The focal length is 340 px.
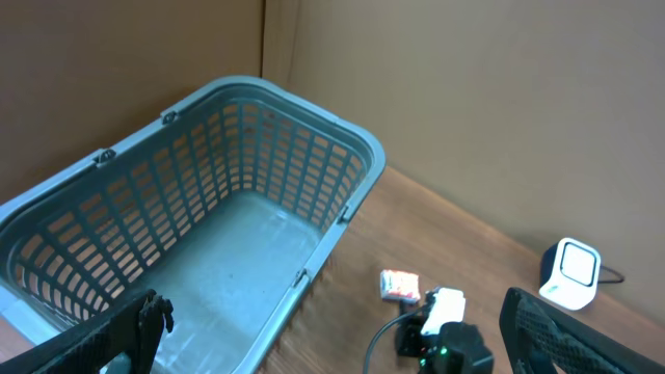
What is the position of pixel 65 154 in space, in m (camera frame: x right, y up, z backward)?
(-0.412, 0.052, -0.514)

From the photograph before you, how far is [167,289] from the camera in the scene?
559 millimetres

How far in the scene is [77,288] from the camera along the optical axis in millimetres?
433

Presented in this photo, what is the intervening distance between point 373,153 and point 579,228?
1.815 feet

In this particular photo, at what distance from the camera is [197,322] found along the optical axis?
535 mm

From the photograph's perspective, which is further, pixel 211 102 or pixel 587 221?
pixel 587 221

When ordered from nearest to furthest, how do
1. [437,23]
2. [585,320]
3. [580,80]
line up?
[580,80] → [437,23] → [585,320]

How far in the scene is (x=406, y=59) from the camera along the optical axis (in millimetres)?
729

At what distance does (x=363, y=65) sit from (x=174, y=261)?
22.87 inches

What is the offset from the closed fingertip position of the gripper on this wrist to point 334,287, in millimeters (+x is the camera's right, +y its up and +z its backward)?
(3, -158, -554)

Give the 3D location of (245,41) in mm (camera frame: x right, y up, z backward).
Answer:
(-187, 315, -720)

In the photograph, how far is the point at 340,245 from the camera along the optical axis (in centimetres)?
71.6

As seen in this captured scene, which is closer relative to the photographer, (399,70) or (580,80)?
(580,80)

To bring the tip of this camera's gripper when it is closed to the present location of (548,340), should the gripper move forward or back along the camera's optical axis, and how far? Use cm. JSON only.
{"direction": "back", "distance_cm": 2.2}

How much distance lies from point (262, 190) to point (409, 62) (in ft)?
1.37

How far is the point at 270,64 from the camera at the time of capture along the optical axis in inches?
32.99

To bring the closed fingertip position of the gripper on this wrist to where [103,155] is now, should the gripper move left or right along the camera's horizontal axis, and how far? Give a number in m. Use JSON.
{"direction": "left", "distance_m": 0.275}

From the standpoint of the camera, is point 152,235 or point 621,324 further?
point 621,324

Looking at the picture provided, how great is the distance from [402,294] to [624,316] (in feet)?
1.71

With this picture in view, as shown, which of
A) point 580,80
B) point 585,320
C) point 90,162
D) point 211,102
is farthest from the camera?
point 585,320

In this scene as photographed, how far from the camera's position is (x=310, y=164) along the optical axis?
1.968 ft

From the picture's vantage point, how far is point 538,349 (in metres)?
0.08

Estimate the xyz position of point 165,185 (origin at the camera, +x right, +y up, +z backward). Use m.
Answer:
(-0.256, 0.004, -0.514)

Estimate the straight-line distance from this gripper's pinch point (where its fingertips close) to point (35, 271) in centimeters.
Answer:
42.3

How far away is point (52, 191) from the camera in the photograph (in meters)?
0.36

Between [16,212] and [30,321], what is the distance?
127 mm

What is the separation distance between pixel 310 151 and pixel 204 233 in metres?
0.26
